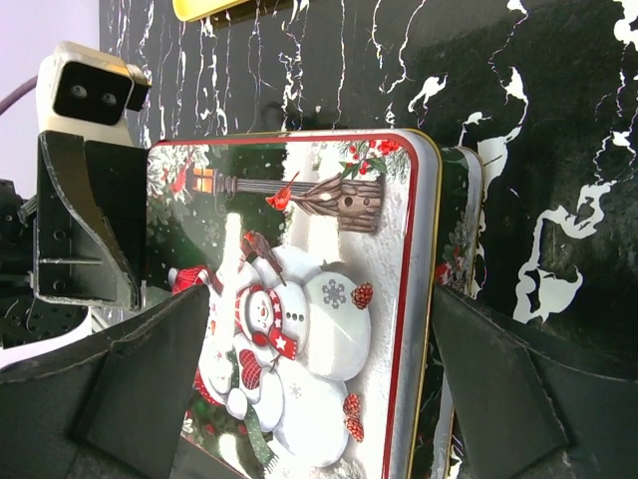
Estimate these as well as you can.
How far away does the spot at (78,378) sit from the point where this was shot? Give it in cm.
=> It's about 7 centimetres away.
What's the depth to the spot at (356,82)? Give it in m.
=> It's 0.23 metres away.
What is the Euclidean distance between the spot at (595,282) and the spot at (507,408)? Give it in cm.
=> Close to 8 centimetres.
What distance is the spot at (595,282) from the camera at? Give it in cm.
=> Maybe 14 centimetres.
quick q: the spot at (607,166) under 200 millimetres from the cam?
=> yes
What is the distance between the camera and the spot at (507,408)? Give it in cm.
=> Estimated at 9 centimetres.
